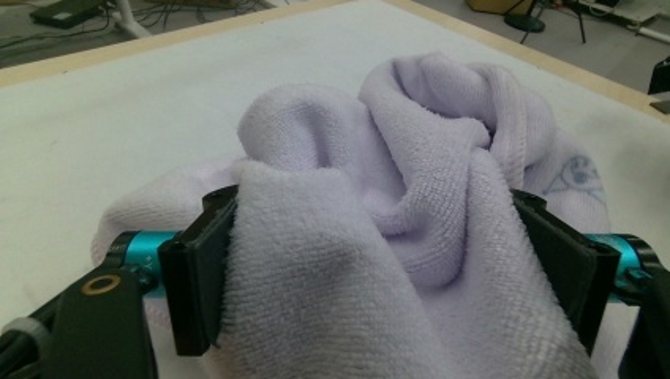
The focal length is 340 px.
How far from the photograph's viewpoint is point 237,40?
1.170 ft

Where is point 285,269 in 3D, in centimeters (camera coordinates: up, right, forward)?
(-1.7, -1.1, 7.4)

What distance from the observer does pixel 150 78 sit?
0.959 ft

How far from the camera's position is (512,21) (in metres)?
2.27

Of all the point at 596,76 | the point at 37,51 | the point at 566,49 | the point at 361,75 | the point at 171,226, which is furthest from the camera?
the point at 566,49

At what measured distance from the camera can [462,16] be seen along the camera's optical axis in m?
2.28

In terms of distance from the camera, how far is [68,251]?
17.4cm

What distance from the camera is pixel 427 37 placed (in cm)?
41.6

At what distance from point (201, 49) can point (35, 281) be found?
0.827 feet

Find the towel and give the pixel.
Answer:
(380, 261)

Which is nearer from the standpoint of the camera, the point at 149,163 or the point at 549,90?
the point at 149,163

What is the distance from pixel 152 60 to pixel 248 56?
0.09 meters

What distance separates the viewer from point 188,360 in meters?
0.14

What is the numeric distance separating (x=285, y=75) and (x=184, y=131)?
0.11 m

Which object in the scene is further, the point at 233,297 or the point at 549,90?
the point at 549,90

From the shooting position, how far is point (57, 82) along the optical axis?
0.900ft

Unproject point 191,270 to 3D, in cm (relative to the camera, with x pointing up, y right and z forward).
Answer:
(-1.6, -2.8, 6.7)

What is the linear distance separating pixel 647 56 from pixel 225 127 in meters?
2.85
